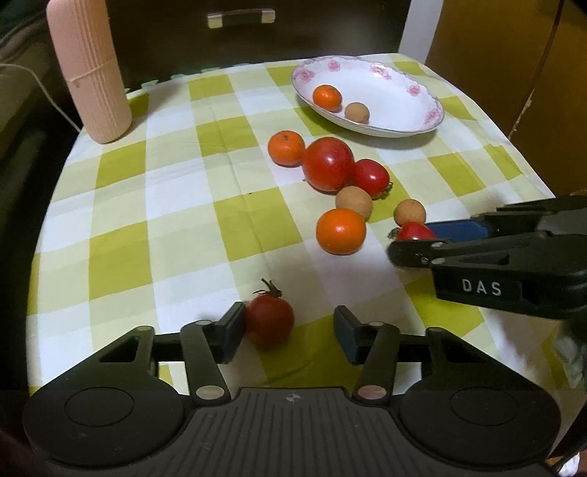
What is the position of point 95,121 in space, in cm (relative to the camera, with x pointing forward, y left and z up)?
(20.7, 20.5, 13.2)

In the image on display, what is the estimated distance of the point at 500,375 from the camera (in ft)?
0.177

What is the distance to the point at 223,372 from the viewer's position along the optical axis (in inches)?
5.74

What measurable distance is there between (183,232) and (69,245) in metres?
0.109

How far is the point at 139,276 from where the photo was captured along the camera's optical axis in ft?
0.560

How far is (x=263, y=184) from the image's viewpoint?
0.222m

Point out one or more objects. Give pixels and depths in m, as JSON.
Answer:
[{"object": "small dark-red stemmed tomato", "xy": [269, 324], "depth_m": 0.144}]

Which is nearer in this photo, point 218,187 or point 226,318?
point 226,318

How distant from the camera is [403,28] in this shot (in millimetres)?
323

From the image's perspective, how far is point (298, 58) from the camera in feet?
1.152

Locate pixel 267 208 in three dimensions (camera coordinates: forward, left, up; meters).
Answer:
(0.210, 0.019, 0.031)

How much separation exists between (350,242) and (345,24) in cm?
36.8

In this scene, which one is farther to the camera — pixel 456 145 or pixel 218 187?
pixel 456 145

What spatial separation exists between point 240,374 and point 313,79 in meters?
0.324

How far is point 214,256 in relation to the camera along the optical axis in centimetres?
18.5

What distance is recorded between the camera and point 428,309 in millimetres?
177

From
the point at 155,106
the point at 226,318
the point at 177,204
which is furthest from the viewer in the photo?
the point at 155,106

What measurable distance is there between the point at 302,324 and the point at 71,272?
182mm
